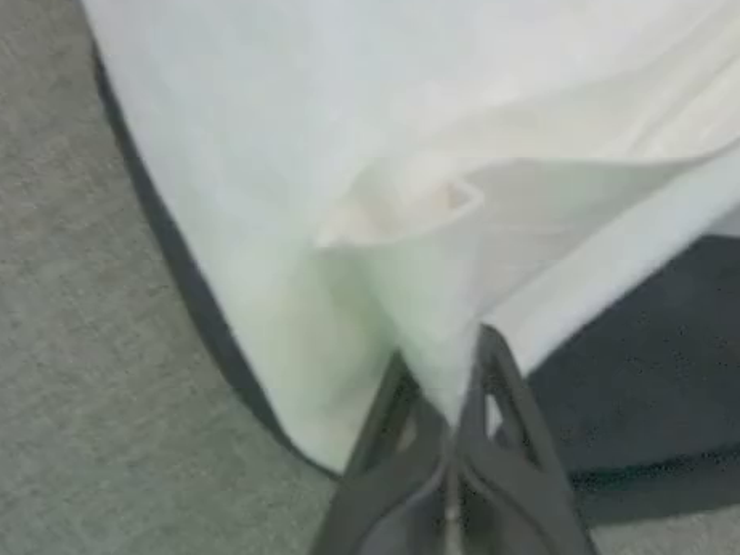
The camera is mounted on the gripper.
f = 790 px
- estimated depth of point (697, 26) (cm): 12
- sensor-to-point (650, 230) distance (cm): 12
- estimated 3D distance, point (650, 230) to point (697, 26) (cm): 4
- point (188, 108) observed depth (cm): 12
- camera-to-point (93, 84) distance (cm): 13
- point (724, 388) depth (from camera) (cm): 12
